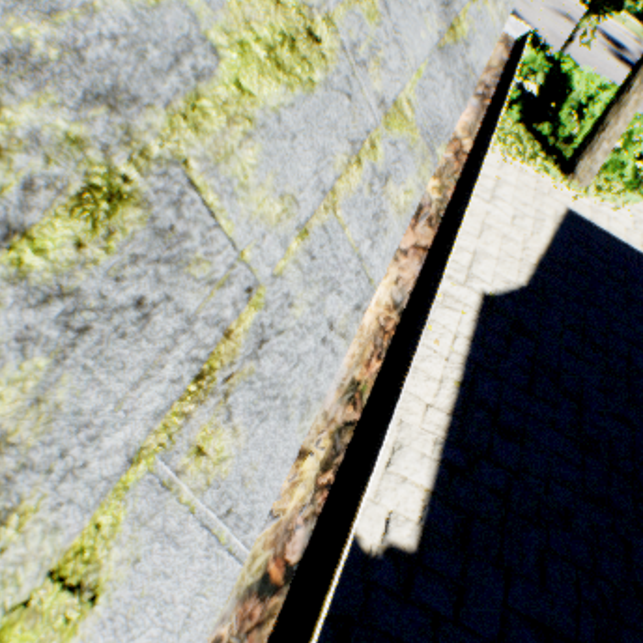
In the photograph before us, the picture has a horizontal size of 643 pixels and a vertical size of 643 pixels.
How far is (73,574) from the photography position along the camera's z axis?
31.1 inches

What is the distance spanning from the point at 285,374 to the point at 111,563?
21.2 inches

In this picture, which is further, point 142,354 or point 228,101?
point 228,101

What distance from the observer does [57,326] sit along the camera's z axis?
88cm

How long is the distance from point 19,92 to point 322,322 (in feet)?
2.38

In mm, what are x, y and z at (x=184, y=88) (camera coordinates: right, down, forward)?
(-249, -422, 1231)

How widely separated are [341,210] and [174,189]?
589mm

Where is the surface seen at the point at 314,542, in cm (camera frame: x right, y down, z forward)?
(-1, 51, 132)

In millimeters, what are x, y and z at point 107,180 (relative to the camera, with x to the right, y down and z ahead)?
(-329, -211, 1021)

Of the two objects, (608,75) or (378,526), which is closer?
(378,526)

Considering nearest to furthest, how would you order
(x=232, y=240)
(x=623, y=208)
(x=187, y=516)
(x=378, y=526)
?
(x=187, y=516) → (x=232, y=240) → (x=378, y=526) → (x=623, y=208)

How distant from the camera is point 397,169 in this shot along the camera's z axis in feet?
6.60

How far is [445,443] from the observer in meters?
6.11

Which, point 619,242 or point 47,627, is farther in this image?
point 619,242

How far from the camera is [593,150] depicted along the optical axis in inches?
452

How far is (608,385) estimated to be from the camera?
7.83 m

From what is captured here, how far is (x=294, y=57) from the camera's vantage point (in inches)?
63.5

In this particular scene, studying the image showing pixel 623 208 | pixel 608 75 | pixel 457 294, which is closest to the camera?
pixel 457 294

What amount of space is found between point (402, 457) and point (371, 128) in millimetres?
4391

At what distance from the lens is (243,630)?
115 cm

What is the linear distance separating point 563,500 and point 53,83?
6.40m

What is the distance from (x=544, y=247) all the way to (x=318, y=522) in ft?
30.6

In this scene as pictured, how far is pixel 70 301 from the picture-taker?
0.90 metres
